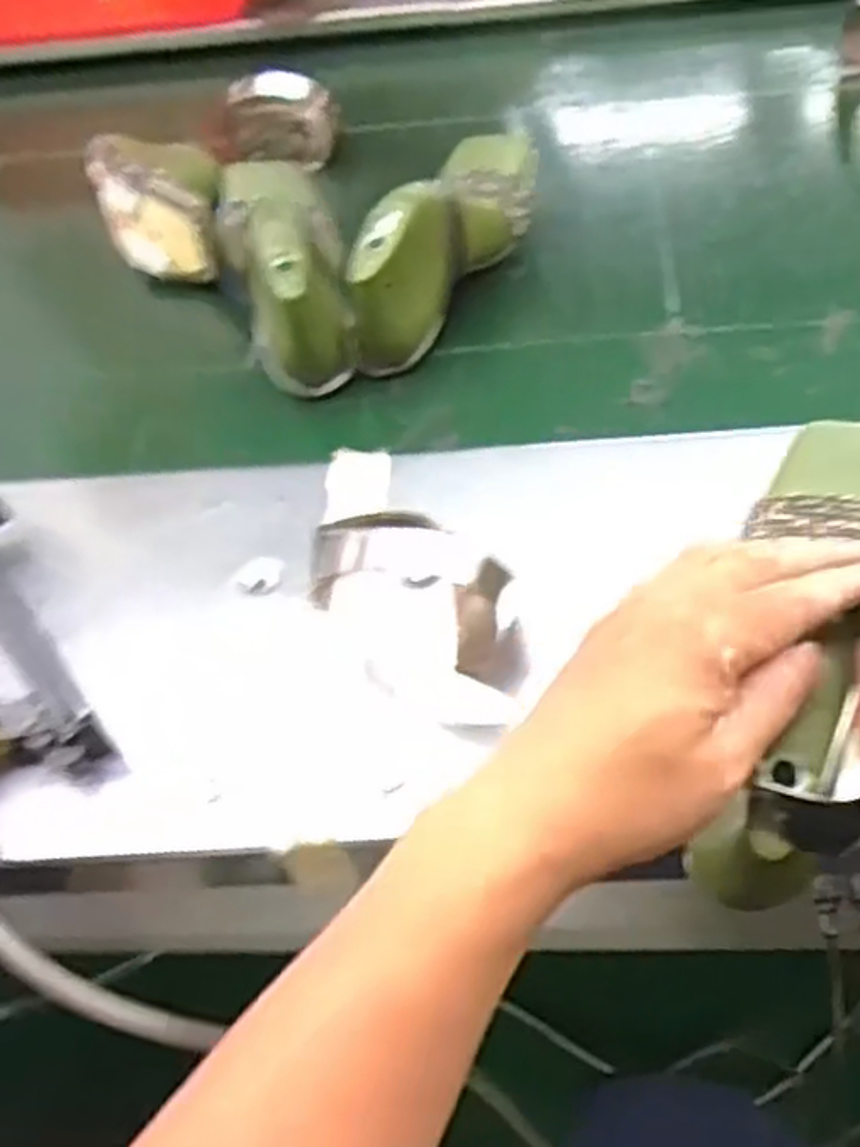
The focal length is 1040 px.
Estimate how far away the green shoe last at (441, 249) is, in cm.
75.3
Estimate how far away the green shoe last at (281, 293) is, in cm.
75.1
